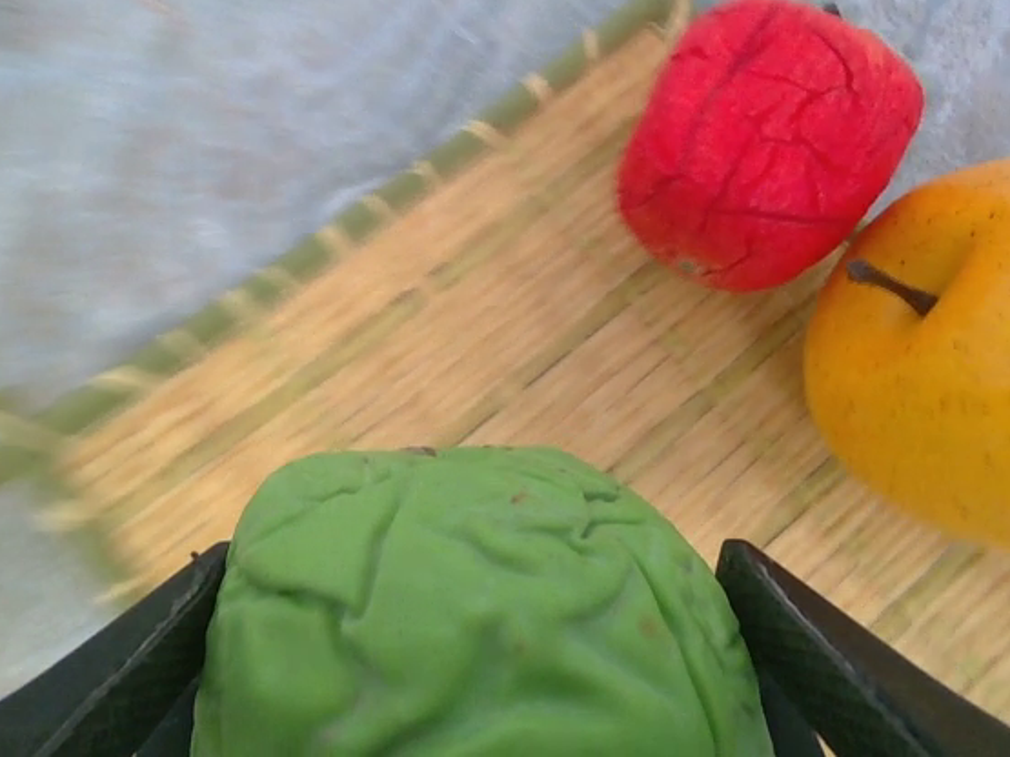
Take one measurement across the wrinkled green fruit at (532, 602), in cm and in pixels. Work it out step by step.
Actual size ≈ 5.6 cm
Opposite edges: (219, 602), (727, 602)
Apparent size = 727 - 219 = 508 px
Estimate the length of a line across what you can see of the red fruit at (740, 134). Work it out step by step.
Actual size ≈ 5.1 cm
Opposite edges: (652, 90), (875, 201)
Apparent size = √((875 - 652)² + (201 - 90)²) = 249 px
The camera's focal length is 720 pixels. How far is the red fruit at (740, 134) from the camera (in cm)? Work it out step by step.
Depth = focal length × actual size / apparent size = 720 × 5.1 / 249 = 14.7 cm
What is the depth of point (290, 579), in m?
0.07
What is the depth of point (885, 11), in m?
0.23
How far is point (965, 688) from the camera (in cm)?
16.6
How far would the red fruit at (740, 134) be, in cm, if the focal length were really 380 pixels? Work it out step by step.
Depth = focal length × actual size / apparent size = 380 × 5.1 / 249 = 7.8 cm
